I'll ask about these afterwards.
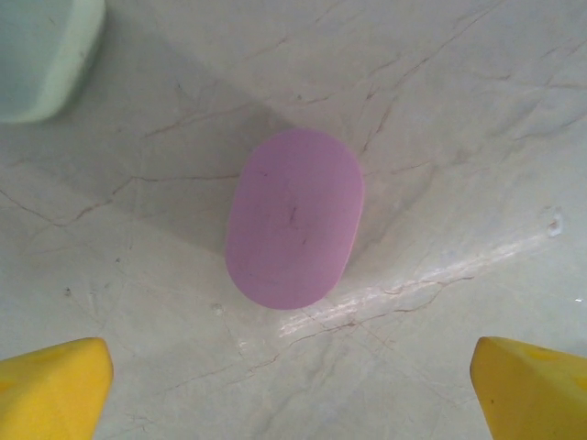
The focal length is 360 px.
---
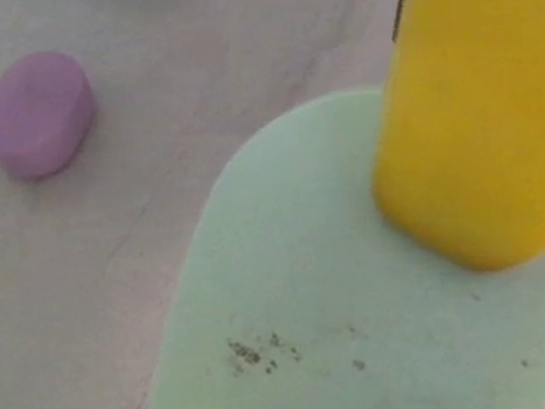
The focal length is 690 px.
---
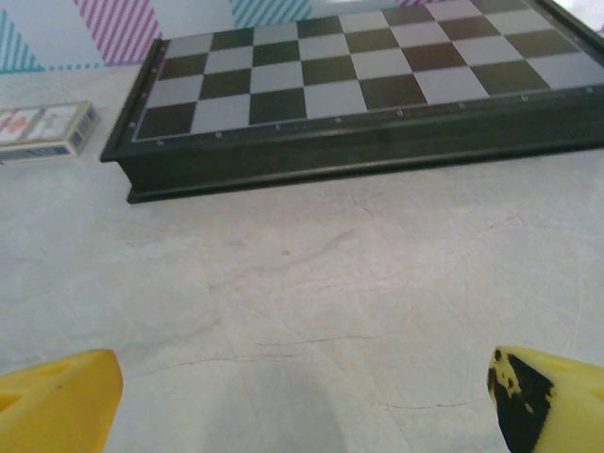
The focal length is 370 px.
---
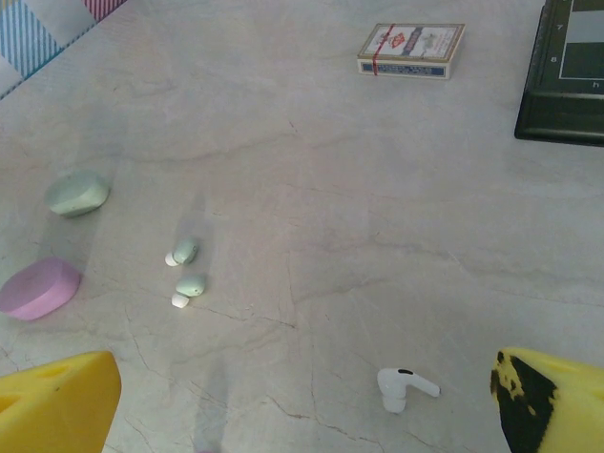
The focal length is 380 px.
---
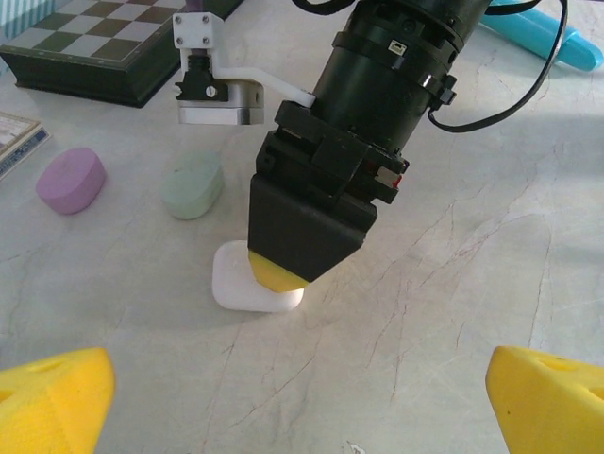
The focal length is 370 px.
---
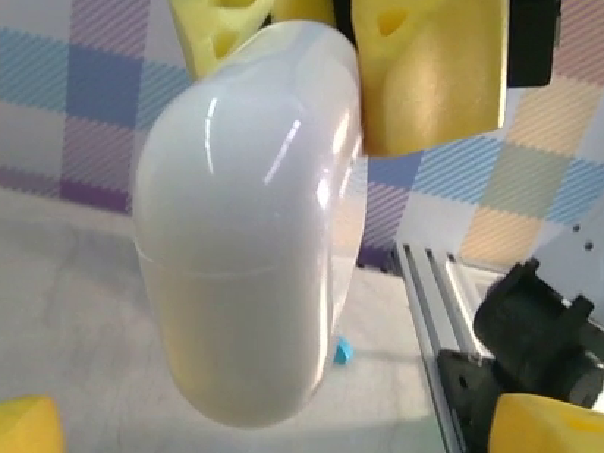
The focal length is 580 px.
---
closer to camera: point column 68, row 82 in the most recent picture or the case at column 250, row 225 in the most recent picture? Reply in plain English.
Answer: Should be the case at column 250, row 225 in the most recent picture.
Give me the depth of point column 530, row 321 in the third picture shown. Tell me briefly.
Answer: Estimated at 7.3 inches.
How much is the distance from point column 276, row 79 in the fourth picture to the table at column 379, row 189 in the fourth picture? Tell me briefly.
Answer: Looks like 7.9 inches.
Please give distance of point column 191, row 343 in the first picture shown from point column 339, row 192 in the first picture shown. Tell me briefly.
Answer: Estimated: 3.4 inches.
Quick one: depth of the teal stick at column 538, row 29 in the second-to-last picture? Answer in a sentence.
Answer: Its depth is about 15.1 inches.
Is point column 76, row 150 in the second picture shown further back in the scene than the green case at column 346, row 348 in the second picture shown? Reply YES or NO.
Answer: YES
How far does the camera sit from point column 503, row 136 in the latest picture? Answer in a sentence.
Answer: It's roughly 27.6 inches from the lens.
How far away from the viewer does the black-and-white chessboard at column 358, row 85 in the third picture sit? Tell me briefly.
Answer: Somewhere near 10.4 inches.
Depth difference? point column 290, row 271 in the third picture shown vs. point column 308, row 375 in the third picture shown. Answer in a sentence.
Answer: My estimate is 1.6 inches.
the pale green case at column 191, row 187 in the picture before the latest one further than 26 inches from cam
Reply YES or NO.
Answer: NO
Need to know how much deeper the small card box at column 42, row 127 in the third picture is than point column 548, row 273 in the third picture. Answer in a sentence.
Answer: That's about 4.7 inches.
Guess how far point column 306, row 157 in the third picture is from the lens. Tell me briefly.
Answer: Around 9.8 inches.
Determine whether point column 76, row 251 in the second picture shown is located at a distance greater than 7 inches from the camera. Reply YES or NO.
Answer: YES
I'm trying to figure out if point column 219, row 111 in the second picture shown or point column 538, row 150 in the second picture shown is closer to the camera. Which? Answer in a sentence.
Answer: Point column 538, row 150 in the second picture shown is nearer.
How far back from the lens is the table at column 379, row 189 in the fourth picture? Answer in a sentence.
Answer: The camera is 11.5 inches from the table at column 379, row 189 in the fourth picture.
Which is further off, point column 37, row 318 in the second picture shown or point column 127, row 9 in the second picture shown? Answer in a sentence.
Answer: The more distant is point column 127, row 9 in the second picture shown.
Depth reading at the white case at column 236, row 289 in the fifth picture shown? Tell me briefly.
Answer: Roughly 9.2 inches from the viewpoint.
